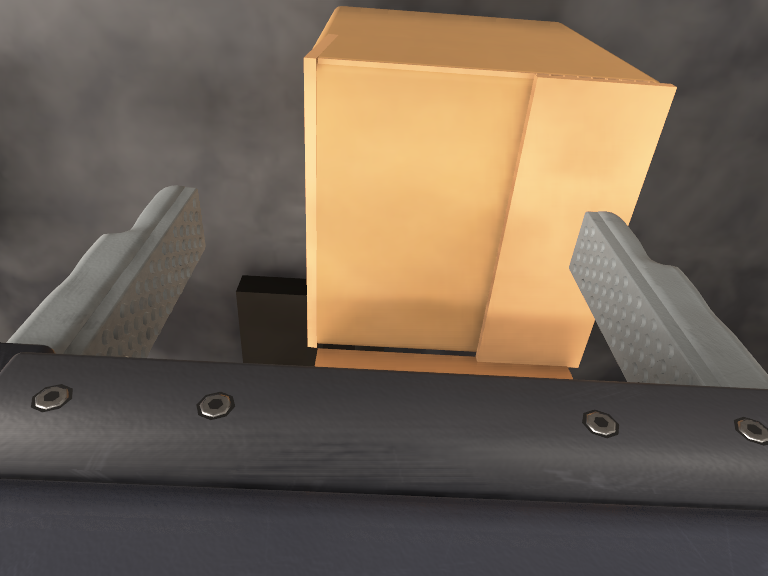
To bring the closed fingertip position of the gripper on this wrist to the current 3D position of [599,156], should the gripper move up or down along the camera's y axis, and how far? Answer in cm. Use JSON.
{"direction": "up", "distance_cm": 2.8}

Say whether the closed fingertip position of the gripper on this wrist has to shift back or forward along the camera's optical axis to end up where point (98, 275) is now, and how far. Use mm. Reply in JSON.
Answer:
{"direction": "back", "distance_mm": 48}

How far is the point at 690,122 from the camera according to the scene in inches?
12.46

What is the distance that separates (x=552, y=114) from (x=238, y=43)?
0.622 ft

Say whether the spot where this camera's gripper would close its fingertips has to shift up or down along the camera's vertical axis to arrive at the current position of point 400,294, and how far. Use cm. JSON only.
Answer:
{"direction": "down", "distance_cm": 2.0}

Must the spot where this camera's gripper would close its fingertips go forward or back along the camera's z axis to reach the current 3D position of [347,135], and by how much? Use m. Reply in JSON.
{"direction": "forward", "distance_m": 0.026}

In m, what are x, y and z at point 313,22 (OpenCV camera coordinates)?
(-0.037, -0.139, 0.288)

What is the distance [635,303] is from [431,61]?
10.6 cm

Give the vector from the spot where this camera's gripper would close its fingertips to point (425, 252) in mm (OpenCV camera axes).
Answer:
(14, 4, 52)

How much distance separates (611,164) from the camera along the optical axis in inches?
7.49

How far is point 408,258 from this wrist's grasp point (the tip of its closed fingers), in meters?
0.055

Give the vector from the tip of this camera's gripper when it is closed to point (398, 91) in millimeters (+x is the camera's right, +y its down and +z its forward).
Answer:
(3, -47, 18)

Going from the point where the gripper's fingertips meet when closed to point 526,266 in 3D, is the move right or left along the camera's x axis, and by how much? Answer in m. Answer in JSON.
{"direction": "right", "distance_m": 0.053}

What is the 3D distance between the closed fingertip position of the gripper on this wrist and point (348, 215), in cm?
4.7

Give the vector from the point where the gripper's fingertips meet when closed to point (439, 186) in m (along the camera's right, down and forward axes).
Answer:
(0.018, -0.019, 0.037)

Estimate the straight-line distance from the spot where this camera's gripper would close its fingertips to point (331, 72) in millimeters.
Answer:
58

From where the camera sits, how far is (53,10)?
285 millimetres

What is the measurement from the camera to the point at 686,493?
0.211 ft

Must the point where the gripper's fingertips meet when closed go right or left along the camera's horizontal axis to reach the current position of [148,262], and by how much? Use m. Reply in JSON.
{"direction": "left", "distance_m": 0.055}

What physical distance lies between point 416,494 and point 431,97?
0.147 metres
